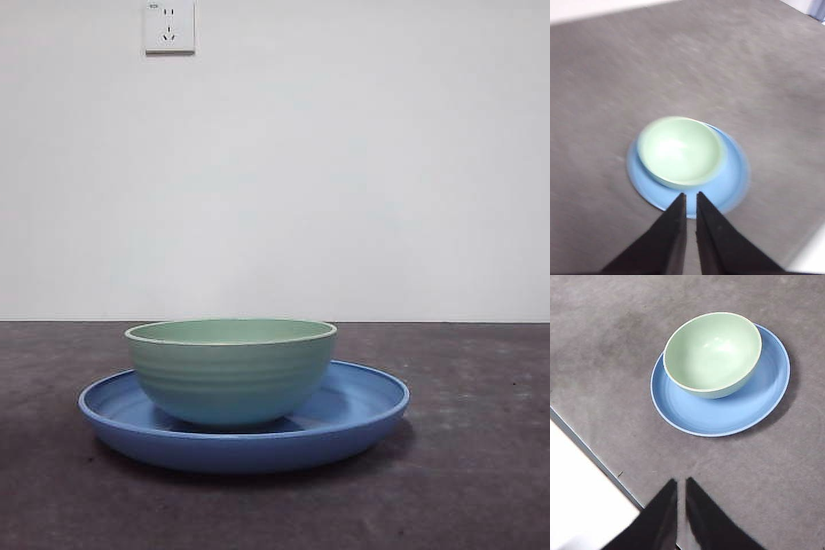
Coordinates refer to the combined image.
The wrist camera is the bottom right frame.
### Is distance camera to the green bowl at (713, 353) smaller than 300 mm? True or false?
False.

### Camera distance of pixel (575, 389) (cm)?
I'd say 53.0 cm.

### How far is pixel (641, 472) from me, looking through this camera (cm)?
Around 42.7 cm.

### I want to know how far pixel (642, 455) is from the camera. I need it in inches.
Roughly 17.3 in.

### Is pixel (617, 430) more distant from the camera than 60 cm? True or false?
False.

